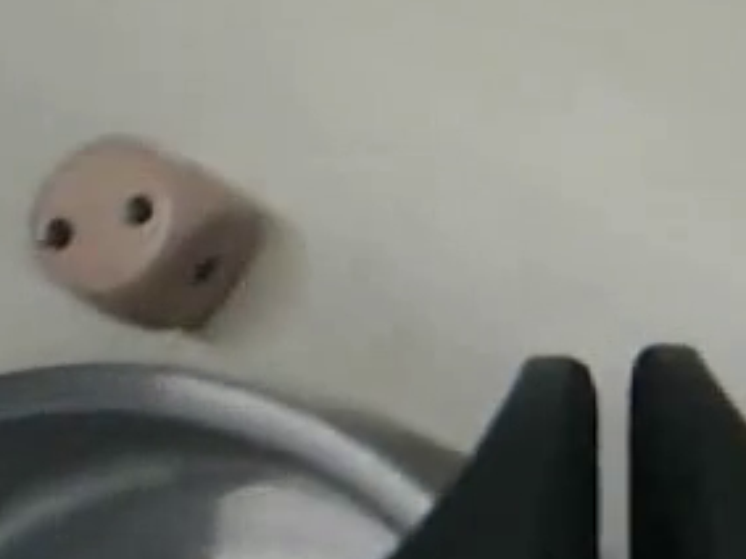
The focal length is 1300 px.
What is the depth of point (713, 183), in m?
0.241
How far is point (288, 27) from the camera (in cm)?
26.8
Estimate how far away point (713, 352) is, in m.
0.234
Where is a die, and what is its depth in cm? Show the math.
Pixel: (143, 235)
Endpoints: (49, 178), (232, 288)
Size in the image = sqrt((232 - 49)^2 + (288 - 178)^2) = 214 px
Actual size: about 3.9 cm
Depth = focal length * actual size / size in the image = 1300 * 3.9 / 214 = 23.7 cm
